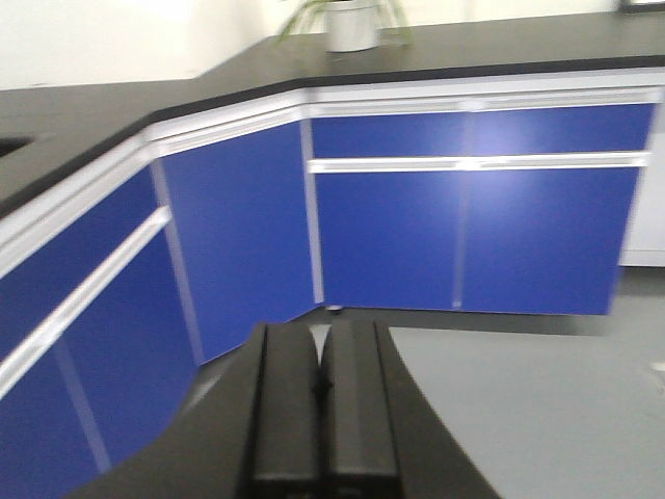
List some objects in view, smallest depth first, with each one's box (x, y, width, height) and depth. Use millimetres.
blue kitchen cabinet: [0, 170, 157, 190], 730 mm
blue kitchen cabinet: [0, 351, 98, 148], 748 mm
blue kitchen cabinet: [61, 232, 135, 233], 984 mm
blue kitchen cabinet: [472, 104, 183, 52], 1119 mm
blue kitchen cabinet: [312, 112, 159, 46], 1186 mm
blue kitchen cabinet: [163, 123, 152, 237], 1209 mm
blue kitchen cabinet: [462, 167, 177, 147], 1274 mm
white plant pot: [325, 0, 54, 52], 1339 mm
blue kitchen cabinet: [317, 172, 149, 138], 1342 mm

